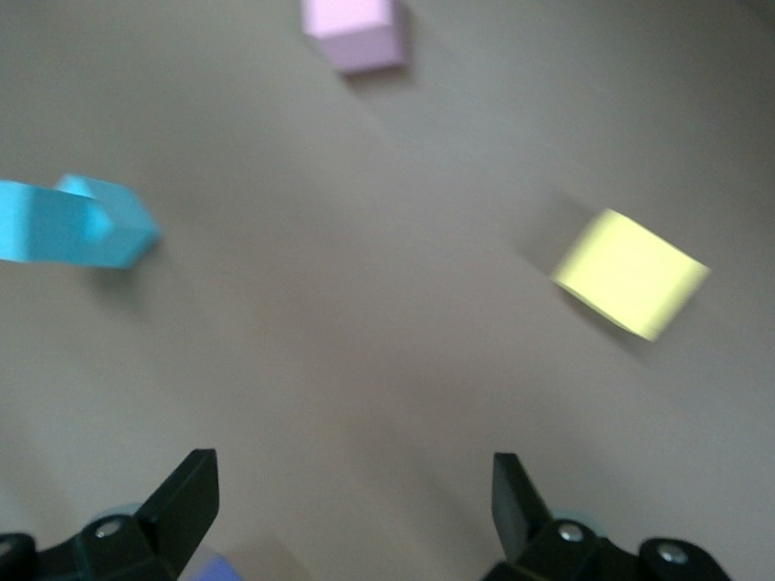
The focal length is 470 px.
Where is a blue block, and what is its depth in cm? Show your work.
Pixel: (87, 223)
Edge pixels: (76, 264), (82, 177)
Size in pixels = √((82 - 76)² + (264 - 177)²) = 87 px
Actual size ≈ 8.1 cm
Depth = focal length × actual size / size in pixels = 470 × 8.1 / 87 = 43.8 cm
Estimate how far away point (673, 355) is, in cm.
35.9
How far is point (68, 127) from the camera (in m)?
0.49
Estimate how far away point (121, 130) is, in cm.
47.6
